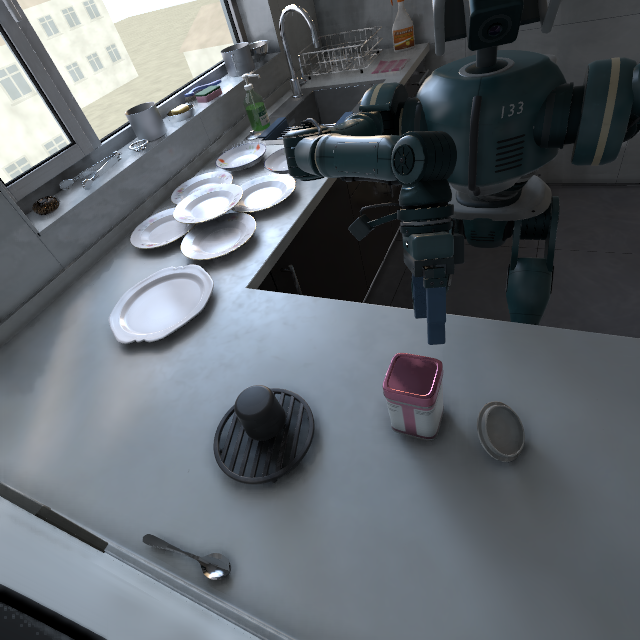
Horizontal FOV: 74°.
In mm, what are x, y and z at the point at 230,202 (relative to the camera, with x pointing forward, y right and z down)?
(1316, -280, -367)

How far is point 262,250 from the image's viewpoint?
1.154 m

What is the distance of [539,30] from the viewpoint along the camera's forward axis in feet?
6.458

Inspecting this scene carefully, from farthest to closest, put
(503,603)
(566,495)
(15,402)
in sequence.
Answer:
(15,402) > (566,495) > (503,603)

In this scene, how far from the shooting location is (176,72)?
31936mm

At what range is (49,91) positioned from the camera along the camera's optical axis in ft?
4.181

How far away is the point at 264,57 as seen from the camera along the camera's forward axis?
6.581 feet

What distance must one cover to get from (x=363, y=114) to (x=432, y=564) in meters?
0.832

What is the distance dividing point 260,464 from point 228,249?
2.128 feet

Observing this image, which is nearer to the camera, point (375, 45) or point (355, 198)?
point (355, 198)

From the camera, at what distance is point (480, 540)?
21.64 inches

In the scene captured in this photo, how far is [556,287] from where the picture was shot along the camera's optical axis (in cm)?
187.8

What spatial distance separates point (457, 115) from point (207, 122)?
3.909 ft

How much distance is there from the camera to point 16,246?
1123 millimetres

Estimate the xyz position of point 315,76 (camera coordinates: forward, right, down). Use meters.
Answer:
(2.212, -0.024, -1.280)

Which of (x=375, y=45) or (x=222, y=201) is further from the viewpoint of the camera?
(x=375, y=45)

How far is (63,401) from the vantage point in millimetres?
913

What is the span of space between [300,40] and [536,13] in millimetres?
1783

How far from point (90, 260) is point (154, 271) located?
26.0 cm

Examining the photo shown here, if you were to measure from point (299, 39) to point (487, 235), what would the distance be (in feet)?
5.534

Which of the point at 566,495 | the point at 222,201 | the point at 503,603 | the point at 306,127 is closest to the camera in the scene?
the point at 503,603

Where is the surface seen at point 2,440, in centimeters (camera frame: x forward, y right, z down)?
(87.2, -65.8, 25.0)

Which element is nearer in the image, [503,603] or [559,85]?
[503,603]
